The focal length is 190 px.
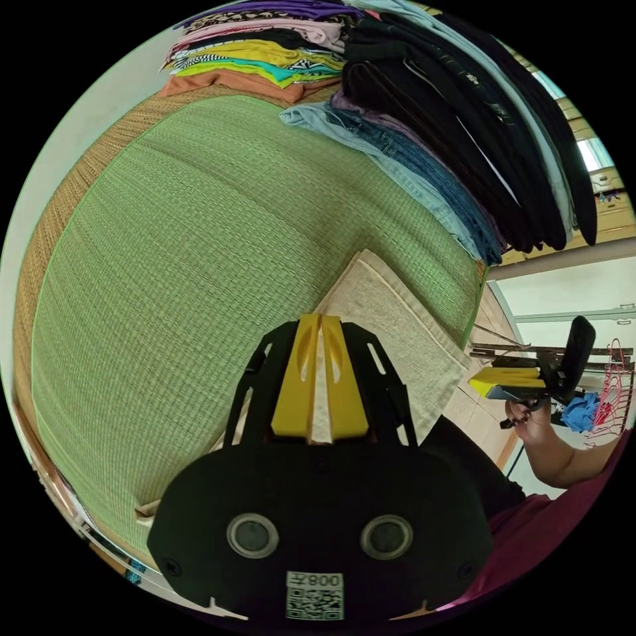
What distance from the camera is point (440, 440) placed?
35.5cm

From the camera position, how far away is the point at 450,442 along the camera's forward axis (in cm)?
35.7
